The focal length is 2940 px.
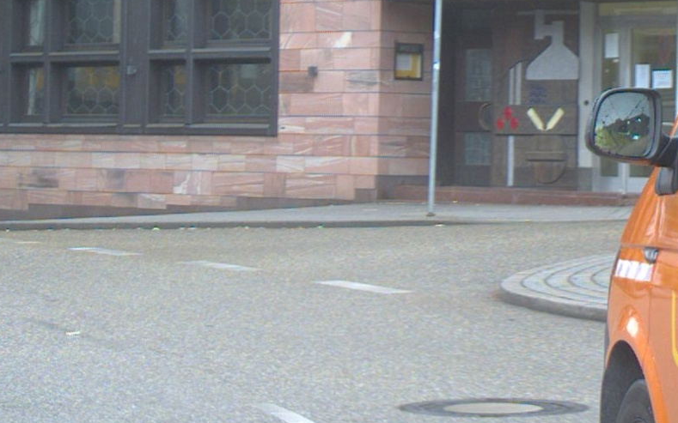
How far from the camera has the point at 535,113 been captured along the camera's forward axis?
37.5 m

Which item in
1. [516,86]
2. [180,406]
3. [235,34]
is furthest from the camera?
[235,34]

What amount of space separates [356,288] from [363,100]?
50.0 ft

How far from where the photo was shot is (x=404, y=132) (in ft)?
124

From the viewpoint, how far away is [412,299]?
22270mm

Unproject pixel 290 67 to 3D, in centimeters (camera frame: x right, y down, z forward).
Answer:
(-65, -194, 3978)

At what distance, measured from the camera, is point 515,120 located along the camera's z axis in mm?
38100

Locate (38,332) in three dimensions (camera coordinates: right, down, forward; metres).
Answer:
(-1.96, 0.79, 19.24)

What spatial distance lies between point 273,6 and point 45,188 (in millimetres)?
5544

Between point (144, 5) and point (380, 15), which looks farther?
point (144, 5)

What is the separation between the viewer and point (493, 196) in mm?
37277

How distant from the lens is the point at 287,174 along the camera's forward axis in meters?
39.5

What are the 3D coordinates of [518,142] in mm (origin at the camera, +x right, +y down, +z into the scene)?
(2276, -880, 37511)

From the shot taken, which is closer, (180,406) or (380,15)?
(180,406)

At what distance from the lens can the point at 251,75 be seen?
40.5 metres

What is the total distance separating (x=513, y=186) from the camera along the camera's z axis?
126 feet

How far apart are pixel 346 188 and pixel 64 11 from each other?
278 inches

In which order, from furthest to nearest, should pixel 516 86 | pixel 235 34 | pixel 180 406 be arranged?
pixel 235 34, pixel 516 86, pixel 180 406

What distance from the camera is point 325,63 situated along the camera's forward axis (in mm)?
38988

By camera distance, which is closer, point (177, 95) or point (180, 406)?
point (180, 406)

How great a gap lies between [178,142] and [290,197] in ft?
8.24

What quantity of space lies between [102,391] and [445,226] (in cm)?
1699

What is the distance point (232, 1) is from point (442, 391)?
26.0 m
